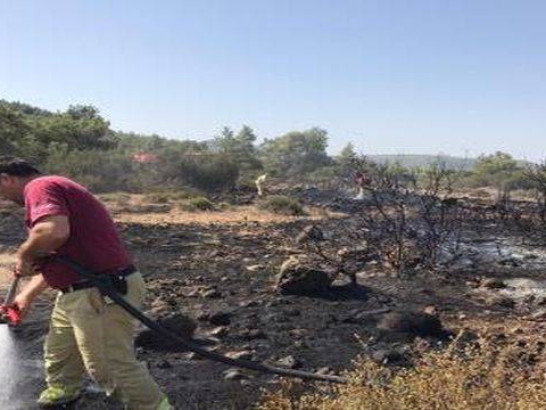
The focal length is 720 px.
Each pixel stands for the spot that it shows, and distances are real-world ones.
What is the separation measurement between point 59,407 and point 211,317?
3.24m

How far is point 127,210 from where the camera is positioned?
899 inches

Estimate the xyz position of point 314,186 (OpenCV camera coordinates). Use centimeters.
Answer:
(250, -113, 4316)

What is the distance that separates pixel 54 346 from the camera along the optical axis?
489 centimetres

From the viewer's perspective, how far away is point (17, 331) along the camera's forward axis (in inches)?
300

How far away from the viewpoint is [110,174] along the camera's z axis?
31.2 m

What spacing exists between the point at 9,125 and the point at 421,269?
23.2 m

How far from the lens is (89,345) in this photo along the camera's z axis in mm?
4352

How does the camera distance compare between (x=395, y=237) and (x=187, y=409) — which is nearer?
(x=187, y=409)

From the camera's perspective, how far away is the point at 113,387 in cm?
458

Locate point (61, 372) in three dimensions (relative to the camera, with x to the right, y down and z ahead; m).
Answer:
(-1.47, 1.17, 5.00)

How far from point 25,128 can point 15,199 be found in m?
28.9

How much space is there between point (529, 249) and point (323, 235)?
4.63m

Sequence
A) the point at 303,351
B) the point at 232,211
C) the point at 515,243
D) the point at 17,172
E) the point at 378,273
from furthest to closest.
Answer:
the point at 232,211, the point at 515,243, the point at 378,273, the point at 303,351, the point at 17,172

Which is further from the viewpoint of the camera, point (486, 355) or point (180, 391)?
point (180, 391)

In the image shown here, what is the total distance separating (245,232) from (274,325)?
30.7ft

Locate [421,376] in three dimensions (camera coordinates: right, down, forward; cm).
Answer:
(79, 91, 383)

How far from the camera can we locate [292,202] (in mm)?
23953

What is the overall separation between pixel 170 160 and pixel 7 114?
312 inches

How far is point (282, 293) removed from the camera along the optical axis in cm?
974

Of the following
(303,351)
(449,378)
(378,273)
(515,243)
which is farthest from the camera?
(515,243)

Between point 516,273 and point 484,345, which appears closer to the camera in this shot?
point 484,345

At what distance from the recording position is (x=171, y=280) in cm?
1089
